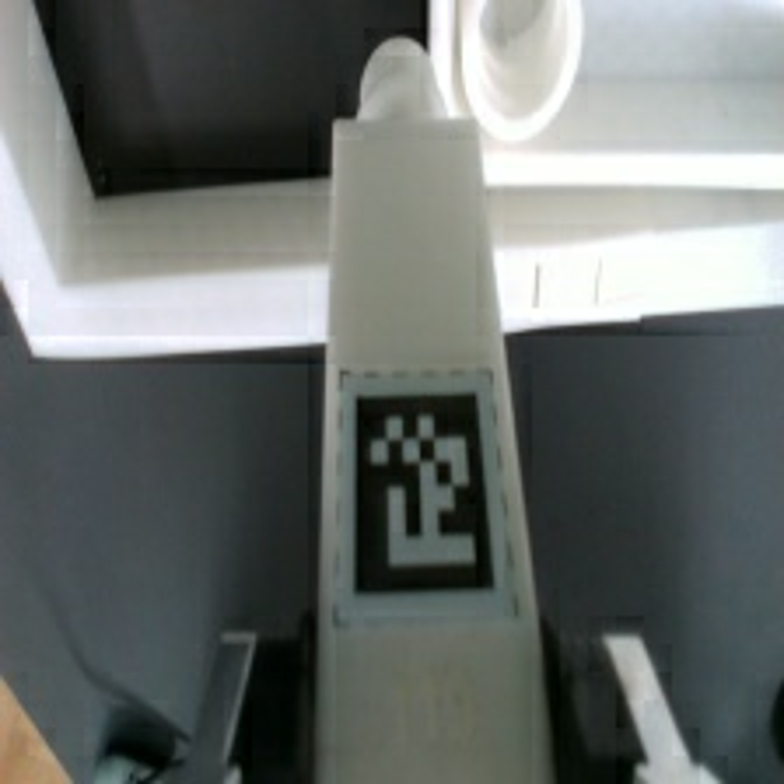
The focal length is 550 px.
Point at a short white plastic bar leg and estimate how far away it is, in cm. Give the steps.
Location: (519, 57)
Endpoints: (463, 71), (575, 71)
Span in the image = 575 - 463 = 112 px
True span ≈ 3.2 cm
Distance = focal length × true span / span in the image = 550 × 3.2 / 112 = 15.7 cm
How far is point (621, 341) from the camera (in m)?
0.24
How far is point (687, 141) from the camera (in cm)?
18.2
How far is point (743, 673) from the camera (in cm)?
34.2
